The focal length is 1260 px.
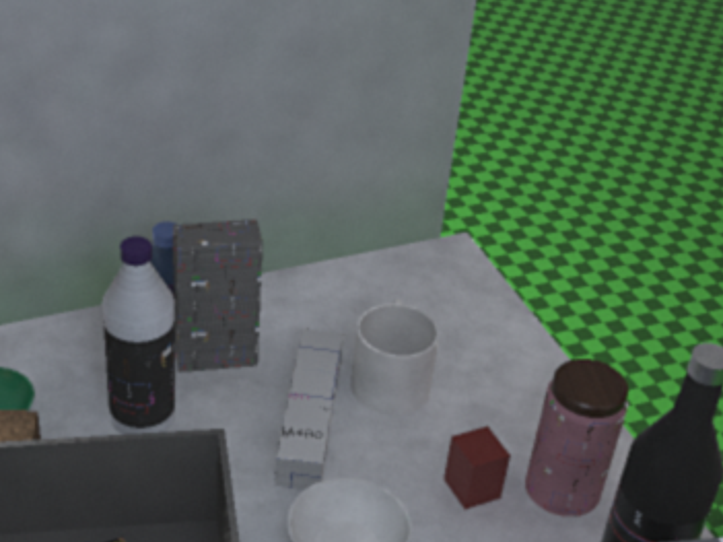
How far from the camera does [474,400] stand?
4.481 ft

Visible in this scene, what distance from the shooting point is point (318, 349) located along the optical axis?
1347 millimetres

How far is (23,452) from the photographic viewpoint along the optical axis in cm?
109.9

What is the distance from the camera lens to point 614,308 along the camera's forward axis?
256.0 centimetres

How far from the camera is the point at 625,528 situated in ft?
3.542

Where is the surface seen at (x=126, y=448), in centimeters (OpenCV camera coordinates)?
(-21.0, 15.9, 111.8)

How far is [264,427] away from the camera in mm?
1306

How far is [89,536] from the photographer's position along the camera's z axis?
1168mm

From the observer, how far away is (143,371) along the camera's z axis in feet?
4.008

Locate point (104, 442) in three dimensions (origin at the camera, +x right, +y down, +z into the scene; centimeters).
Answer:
(-22.9, 15.3, 110.9)

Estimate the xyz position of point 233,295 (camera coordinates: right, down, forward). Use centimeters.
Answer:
(-13.3, 2.6, 131.0)

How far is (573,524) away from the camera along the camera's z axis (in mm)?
1240
